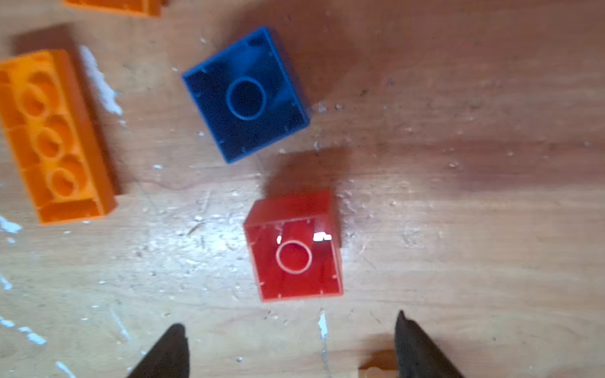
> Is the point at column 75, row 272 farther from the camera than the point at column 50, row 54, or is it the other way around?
The point at column 75, row 272.
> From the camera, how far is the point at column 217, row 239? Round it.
~6 in.
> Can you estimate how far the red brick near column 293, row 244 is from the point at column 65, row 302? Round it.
~5 in.
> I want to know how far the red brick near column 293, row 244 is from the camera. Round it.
~5 in.
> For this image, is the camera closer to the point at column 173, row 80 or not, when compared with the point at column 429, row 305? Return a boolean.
True
